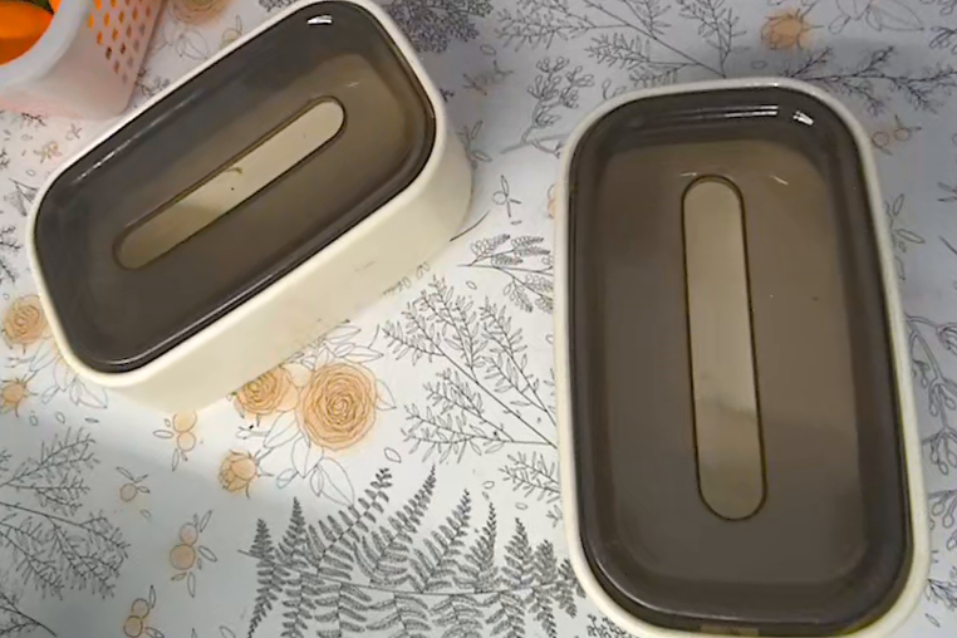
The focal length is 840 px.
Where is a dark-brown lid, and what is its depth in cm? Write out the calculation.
Pixel: (734, 359)
Opposite edges: (705, 91), (757, 635)
Size in the image = √((757 - 705)² + (635 - 91)²) = 546 px
Real size ≈ 18.7 cm
Depth = focal length × real size / size in the image = 840 × 18.7 / 546 = 28.8 cm
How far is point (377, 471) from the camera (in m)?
0.393
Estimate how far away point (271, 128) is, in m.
0.388
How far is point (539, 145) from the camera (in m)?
0.423
